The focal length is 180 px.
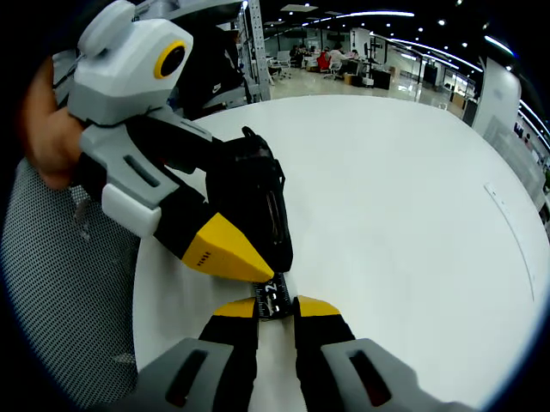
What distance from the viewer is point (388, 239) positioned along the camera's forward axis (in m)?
0.147

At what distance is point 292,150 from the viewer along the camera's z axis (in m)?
0.248

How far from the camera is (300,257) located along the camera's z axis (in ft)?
0.485

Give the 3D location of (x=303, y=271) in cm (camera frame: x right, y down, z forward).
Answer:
(2.1, 4.8, 13.9)

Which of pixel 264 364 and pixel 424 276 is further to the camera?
pixel 424 276

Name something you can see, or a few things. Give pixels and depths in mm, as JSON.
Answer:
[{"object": "blade", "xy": [273, 299], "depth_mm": 109}]

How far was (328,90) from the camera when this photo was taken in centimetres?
275.8

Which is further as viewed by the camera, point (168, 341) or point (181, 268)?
point (181, 268)

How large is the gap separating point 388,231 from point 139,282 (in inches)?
10.14

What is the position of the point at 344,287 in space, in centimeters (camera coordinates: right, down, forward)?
(5.2, 5.9, 12.7)

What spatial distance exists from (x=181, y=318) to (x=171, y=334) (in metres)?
0.020

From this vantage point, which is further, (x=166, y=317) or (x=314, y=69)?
(x=314, y=69)

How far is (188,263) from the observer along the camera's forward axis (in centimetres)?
8.1

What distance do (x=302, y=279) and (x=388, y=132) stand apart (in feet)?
1.035

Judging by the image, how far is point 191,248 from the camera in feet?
0.251

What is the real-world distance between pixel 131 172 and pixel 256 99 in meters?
0.938

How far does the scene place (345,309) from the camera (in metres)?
0.116

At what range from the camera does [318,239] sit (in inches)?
6.15
